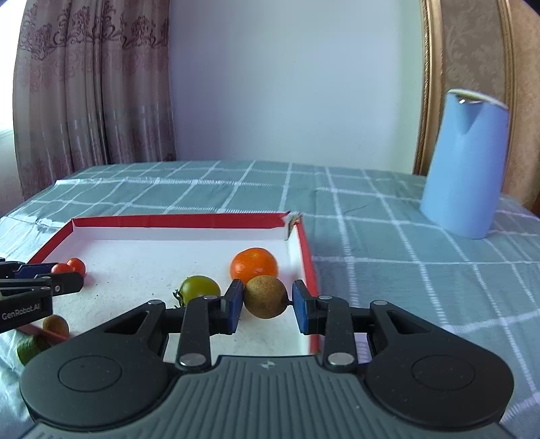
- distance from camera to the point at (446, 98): 12.0 in
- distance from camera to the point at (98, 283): 8.9 in
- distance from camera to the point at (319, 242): 12.0 in
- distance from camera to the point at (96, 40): 25.9 in
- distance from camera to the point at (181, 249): 11.2 in
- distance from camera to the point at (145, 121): 44.0 in
